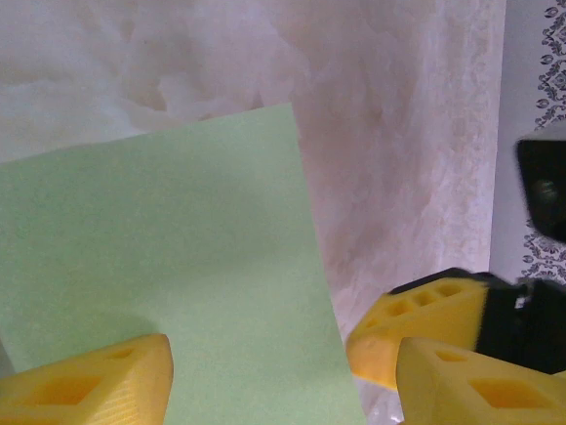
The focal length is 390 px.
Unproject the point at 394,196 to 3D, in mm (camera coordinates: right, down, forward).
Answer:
(76, -11, 261)

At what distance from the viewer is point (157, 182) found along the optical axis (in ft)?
0.31

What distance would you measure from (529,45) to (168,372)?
2.109ft

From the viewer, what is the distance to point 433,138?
1.026 feet

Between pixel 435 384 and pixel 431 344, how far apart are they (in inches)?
0.53

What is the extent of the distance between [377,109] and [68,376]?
20.5 cm

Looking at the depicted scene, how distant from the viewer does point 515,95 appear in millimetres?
561

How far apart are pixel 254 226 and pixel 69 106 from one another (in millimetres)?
56

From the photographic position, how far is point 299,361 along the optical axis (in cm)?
11.8

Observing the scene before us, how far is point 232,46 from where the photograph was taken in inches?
5.26

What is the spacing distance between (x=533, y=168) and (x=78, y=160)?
154 mm

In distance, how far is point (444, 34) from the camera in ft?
1.02

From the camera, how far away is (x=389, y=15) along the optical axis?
229 millimetres

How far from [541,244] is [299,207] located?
0.62m

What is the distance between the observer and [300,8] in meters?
0.16

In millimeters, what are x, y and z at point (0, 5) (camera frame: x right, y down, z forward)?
(-60, -44, 81)

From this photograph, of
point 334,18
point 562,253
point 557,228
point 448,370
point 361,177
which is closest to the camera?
point 448,370

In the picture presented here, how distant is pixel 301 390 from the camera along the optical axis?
4.69 inches

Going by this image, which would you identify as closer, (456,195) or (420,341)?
(420,341)

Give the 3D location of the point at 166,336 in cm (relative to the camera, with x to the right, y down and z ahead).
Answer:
(-2.7, 2.9, 9.0)

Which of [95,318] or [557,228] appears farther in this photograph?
[557,228]

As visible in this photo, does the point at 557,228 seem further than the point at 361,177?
No

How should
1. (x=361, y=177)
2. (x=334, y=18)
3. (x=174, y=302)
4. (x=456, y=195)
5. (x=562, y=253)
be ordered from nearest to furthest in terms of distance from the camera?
(x=174, y=302) < (x=334, y=18) < (x=361, y=177) < (x=456, y=195) < (x=562, y=253)
